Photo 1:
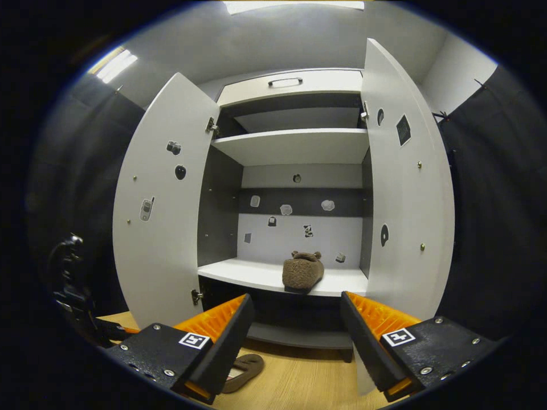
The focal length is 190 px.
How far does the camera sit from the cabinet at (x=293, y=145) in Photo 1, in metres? 0.584 m.
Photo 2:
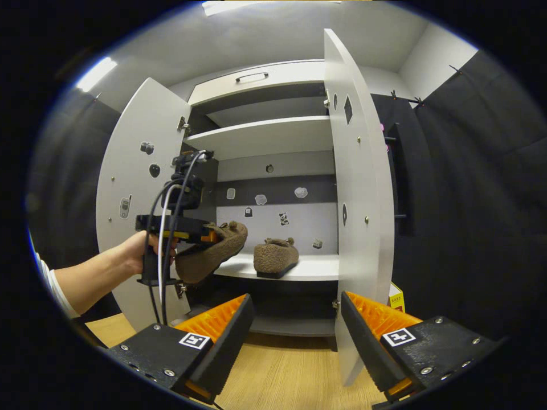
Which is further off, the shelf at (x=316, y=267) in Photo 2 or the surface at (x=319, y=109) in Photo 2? The surface at (x=319, y=109) in Photo 2.
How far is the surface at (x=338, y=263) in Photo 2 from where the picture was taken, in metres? 0.484 m.
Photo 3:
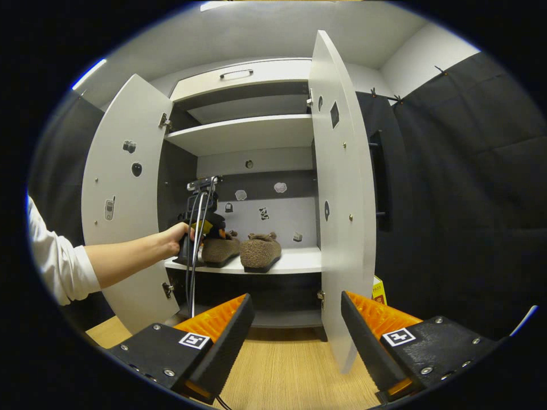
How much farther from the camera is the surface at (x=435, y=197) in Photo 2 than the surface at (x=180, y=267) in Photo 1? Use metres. 0.238 m.
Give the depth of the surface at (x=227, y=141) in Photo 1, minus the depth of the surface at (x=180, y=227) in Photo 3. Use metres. 0.229 m.
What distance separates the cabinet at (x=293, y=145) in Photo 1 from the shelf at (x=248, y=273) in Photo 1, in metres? 0.491 m.
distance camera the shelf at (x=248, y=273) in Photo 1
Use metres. 0.512 m.
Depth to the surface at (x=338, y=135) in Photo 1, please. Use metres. 0.478 m.
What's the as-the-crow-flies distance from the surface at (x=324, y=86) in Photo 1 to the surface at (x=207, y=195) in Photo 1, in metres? 0.558 m.
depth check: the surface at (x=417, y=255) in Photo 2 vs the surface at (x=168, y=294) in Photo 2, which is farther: The surface at (x=417, y=255) in Photo 2.
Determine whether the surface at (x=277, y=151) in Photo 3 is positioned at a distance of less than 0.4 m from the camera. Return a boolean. False
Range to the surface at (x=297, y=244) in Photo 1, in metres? 0.707 m.
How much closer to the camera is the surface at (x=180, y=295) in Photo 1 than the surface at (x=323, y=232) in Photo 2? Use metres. 0.292 m.
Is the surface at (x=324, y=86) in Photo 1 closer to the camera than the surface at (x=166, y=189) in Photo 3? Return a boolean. True
